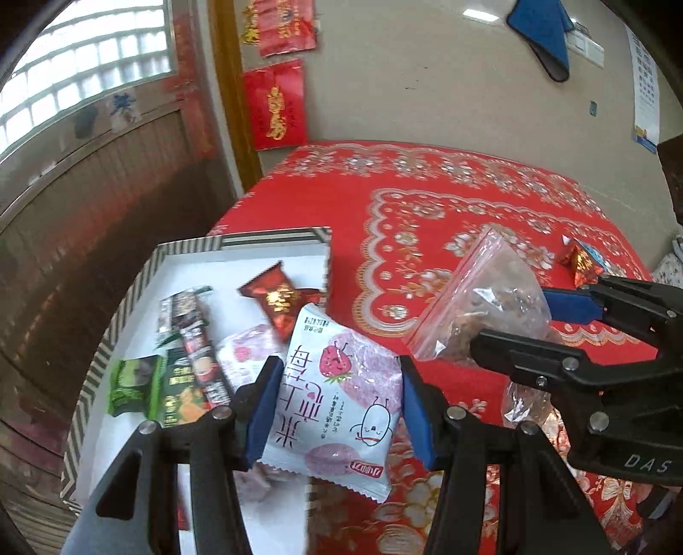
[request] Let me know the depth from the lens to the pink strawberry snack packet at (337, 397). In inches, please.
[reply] Close to 4.0 inches.
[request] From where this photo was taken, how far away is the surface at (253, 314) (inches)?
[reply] It's roughly 9.3 inches from the lens.
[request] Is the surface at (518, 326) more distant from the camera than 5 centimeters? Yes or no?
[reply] Yes
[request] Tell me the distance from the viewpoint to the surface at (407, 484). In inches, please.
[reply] Around 5.3 inches.
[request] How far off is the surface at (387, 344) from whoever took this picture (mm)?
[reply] Somewhere near 210 millimeters.
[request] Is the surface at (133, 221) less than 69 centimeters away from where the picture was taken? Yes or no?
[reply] Yes
